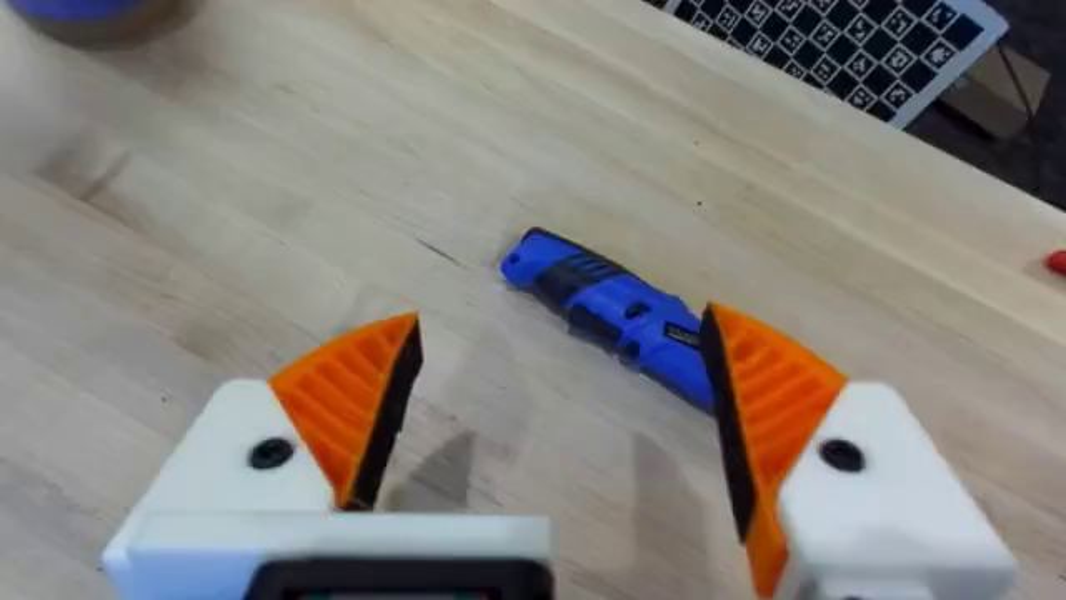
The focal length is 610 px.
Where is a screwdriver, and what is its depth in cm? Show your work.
Position in the image: (617, 312)
Opposite edges: (601, 346), (642, 281)
Apparent size = √((642 − 601)² + (346 − 281)²) = 77 px
True size ≈ 5.0 cm
Depth = focal length × true size / apparent size = 610 × 5.0 / 77 = 39.6 cm
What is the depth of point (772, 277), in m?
0.452
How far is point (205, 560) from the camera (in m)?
0.117
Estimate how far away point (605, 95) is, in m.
0.501
